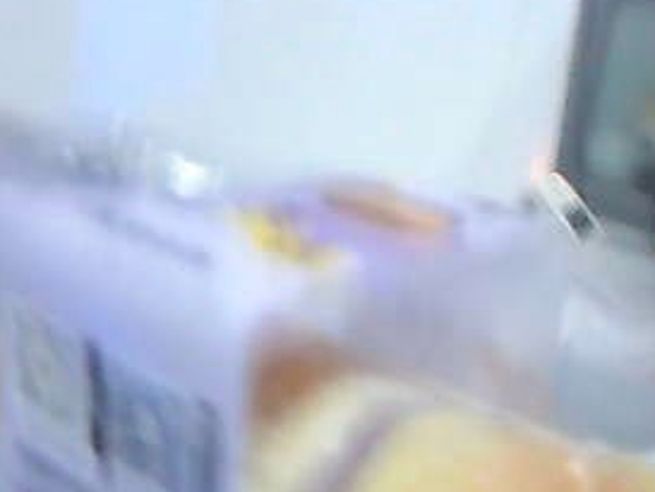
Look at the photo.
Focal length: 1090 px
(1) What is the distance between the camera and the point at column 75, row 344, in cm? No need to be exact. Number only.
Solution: 13
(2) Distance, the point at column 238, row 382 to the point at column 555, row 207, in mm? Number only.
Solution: 823
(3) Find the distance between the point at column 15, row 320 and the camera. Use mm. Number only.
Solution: 133
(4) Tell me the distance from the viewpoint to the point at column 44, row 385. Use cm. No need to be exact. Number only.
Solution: 13
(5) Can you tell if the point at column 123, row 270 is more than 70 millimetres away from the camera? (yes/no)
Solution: yes
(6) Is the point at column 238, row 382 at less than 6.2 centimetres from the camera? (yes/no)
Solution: no
